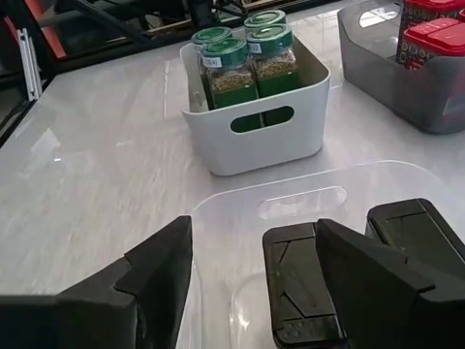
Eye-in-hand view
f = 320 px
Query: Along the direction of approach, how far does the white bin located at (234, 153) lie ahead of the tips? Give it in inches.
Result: 8.0
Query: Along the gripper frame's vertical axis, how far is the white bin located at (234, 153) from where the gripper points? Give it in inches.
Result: down: 1.3
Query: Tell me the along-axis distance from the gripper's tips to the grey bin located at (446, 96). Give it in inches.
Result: 7.4
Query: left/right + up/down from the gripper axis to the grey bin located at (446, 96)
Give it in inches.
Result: right: 7.3, then up: 1.0
